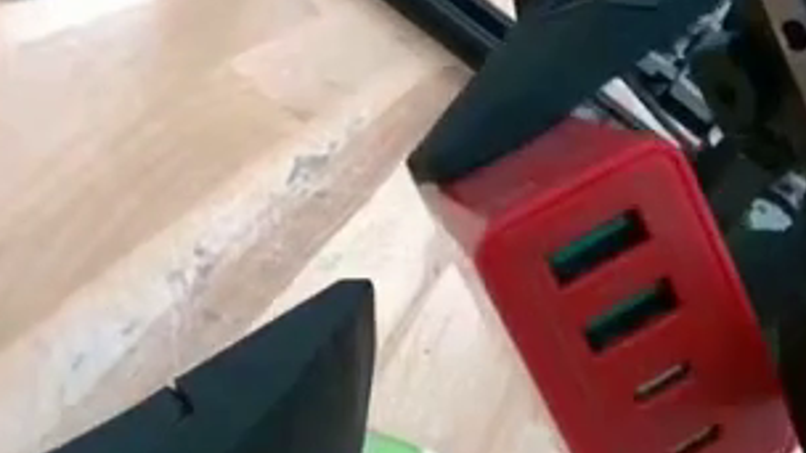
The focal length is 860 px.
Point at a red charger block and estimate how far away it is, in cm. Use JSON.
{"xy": [581, 223], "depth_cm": 9.7}
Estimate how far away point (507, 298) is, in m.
0.10
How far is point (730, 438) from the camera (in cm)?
10.4
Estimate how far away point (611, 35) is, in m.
0.13
